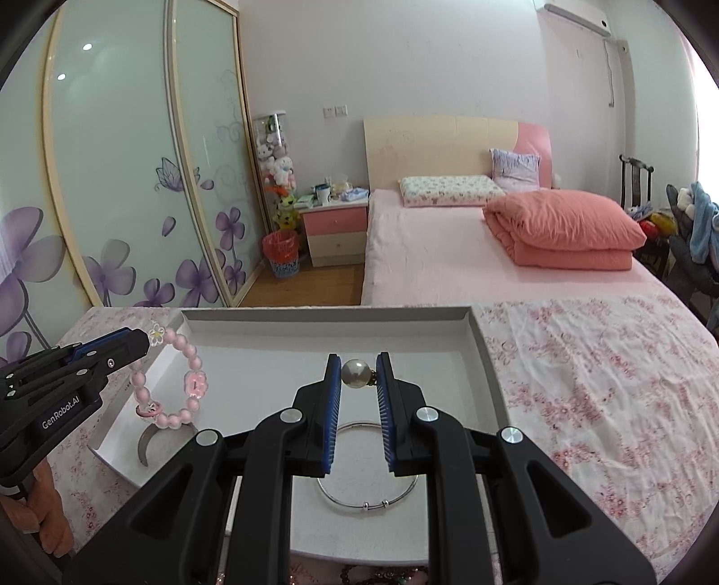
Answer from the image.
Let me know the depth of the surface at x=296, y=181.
203 centimetres
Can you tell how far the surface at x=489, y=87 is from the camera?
149 centimetres
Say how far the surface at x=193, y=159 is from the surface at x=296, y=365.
152 centimetres
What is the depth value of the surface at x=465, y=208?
151 centimetres
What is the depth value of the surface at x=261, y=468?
5 centimetres
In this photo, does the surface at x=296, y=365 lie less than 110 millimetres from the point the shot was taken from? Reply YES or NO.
NO
